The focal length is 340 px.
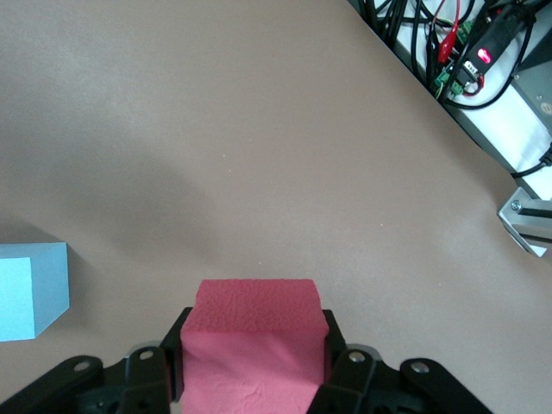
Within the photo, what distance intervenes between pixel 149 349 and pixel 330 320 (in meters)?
0.074

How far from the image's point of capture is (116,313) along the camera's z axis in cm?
30.5

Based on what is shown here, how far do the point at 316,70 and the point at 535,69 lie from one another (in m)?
0.235

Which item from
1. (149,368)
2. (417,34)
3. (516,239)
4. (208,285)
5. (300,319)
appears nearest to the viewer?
(149,368)

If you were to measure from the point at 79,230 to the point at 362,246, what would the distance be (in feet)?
0.882

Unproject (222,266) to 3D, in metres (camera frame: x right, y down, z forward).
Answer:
(-0.053, 0.054, 0.320)

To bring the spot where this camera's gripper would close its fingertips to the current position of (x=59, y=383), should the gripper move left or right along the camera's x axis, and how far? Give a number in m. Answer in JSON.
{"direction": "left", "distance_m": 0.054}

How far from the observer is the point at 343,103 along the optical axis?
0.329m

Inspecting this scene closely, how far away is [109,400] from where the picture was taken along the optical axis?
0.340ft

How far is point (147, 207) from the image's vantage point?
302 millimetres

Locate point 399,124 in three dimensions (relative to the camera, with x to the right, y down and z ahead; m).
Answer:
(0.125, -0.089, 0.343)

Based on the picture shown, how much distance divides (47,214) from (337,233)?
26.7 centimetres

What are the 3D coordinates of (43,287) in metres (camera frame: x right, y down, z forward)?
(-0.179, 0.059, 0.252)

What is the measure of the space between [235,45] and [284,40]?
0.046 metres

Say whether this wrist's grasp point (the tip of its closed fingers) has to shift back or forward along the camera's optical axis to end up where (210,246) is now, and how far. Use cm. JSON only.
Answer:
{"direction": "forward", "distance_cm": 15.2}

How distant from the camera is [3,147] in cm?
27.6

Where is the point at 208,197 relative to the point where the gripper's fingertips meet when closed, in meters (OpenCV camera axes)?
(-0.055, -0.075, 0.148)

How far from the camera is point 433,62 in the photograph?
0.347m

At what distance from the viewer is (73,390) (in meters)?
0.097

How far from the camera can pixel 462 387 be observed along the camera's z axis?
9.8 centimetres

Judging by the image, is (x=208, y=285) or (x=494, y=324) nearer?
(x=208, y=285)

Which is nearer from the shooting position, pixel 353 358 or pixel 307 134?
pixel 353 358

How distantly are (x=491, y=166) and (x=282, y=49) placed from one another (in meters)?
0.259

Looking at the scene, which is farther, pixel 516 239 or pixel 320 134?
pixel 516 239

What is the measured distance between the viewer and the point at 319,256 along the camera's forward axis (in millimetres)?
338

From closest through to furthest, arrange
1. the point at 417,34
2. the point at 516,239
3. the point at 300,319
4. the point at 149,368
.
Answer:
the point at 149,368
the point at 300,319
the point at 417,34
the point at 516,239

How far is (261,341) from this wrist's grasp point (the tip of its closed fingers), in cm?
4.2
